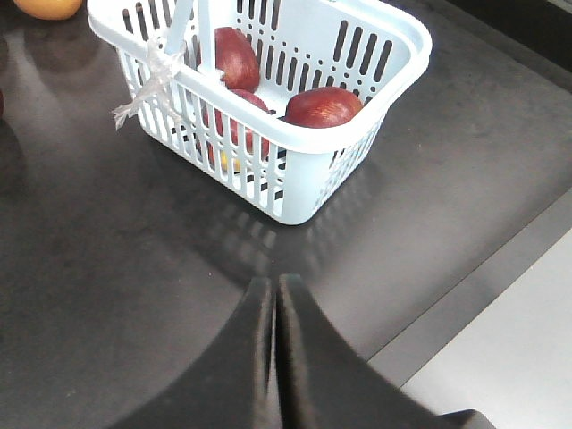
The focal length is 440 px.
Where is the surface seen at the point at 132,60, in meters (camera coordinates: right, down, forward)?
(-0.118, -0.120, 0.385)

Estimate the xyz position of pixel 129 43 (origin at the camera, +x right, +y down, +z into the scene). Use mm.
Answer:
(-112, -125, 357)

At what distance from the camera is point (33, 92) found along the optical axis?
1.739ft

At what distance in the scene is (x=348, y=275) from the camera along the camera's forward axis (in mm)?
408

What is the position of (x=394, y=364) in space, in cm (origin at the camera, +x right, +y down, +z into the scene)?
(8.5, 11.2, 30.5)

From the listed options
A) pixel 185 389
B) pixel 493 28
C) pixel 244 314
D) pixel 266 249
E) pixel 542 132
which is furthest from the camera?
pixel 493 28

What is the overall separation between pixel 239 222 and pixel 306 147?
0.15 metres

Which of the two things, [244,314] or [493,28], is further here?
[493,28]

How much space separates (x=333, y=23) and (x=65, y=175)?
0.31 m

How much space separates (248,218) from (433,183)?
20.5cm

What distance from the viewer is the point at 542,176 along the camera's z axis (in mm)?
496

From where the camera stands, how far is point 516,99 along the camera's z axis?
22.60 inches

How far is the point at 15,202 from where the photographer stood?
0.43 meters

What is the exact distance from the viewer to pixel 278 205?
42.1cm

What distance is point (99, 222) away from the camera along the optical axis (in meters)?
0.43

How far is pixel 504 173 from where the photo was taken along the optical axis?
1.622 feet

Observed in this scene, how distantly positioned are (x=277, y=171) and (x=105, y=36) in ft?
0.59

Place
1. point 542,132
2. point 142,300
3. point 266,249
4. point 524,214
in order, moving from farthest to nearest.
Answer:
1. point 542,132
2. point 524,214
3. point 266,249
4. point 142,300

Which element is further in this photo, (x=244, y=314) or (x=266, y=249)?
(x=266, y=249)

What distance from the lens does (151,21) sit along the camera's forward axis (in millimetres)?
469

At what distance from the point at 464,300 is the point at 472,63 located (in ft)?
1.34

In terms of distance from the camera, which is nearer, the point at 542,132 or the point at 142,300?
the point at 142,300

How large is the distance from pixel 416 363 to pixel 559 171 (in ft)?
1.09
